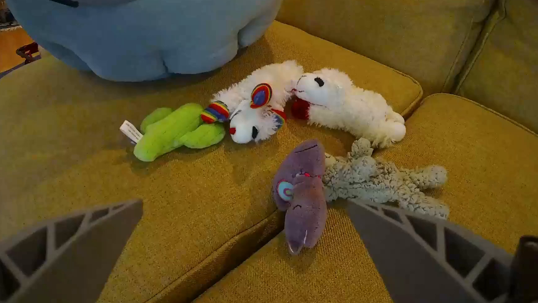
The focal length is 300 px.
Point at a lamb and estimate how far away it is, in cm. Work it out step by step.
Location: (329, 100)
Edges: (295, 86), (405, 126)
Size in pixels = sqrt((405 - 295)^2 + (126 - 86)^2) = 117 px
Actual size ≈ 16.0 cm
Distance = focal length * actual size / size in pixels = 300 * 16.0 / 117 = 41.0 cm
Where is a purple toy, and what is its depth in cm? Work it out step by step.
Location: (298, 194)
Edges: (297, 146), (301, 249)
Size in pixels = sqrt((301 - 297)^2 + (249 - 146)^2) = 103 px
Actual size ≈ 10.0 cm
Distance = focal length * actual size / size in pixels = 300 * 10.0 / 103 = 29.1 cm
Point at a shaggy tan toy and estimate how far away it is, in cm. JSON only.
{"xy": [357, 177], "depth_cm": 29.6}
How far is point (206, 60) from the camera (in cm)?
44.8
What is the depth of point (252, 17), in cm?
41.7
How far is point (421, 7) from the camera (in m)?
0.568
